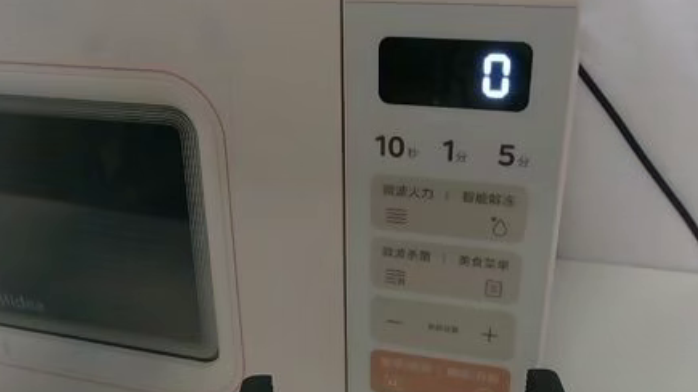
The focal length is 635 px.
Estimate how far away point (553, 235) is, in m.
0.232
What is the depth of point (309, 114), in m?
0.239
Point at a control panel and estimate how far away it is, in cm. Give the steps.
Position in the image: (454, 259)
Edges: (347, 241), (553, 241)
Size in pixels = 553 - 347 = 206 px
Physical size ≈ 7.9 cm
Depth = focal length * physical size / size in pixels = 635 * 7.9 / 206 = 24.4 cm
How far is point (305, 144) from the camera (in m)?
0.244
